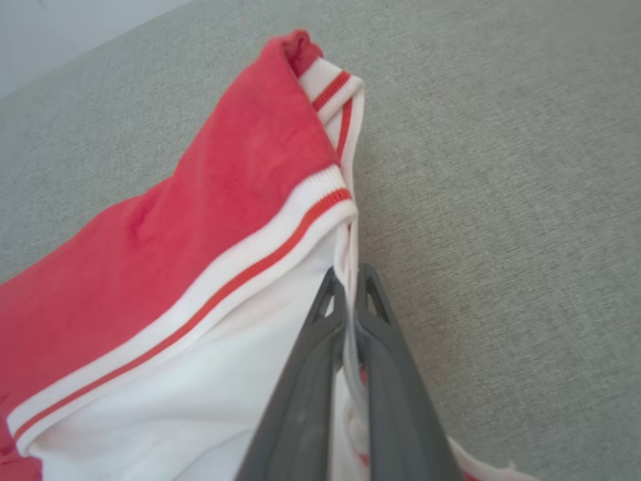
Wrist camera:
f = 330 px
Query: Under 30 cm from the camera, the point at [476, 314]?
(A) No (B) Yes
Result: B
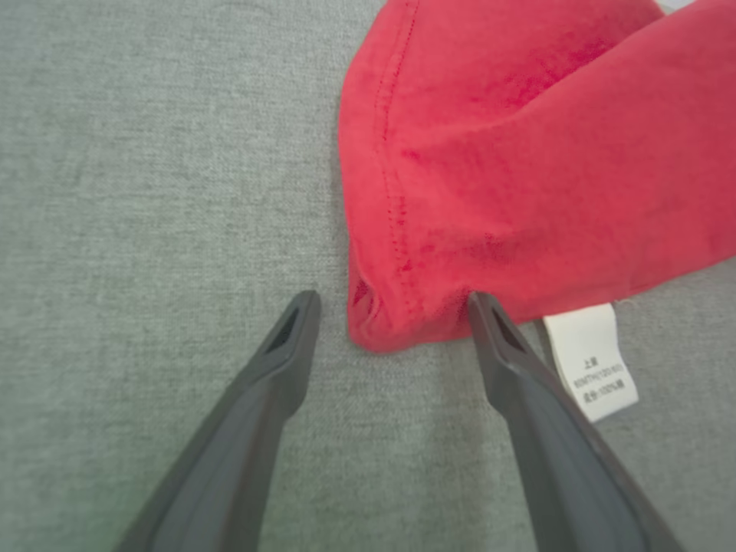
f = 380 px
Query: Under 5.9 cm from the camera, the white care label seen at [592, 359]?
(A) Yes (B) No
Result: B
